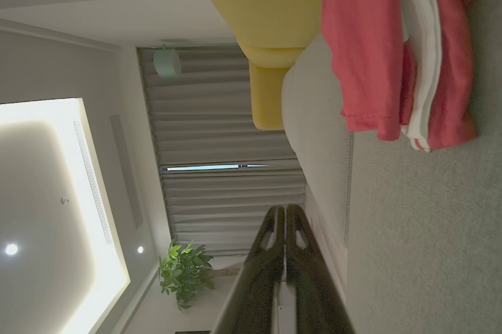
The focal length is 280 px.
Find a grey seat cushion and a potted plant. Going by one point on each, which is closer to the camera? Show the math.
Grey seat cushion: at (318, 134), depth ≈ 71.1 cm
Potted plant: at (185, 267), depth ≈ 337.5 cm
Depths: 71.1 < 337.5
Closer to the camera: grey seat cushion
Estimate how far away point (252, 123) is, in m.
3.655
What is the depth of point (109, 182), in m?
3.169
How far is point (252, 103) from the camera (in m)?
2.741
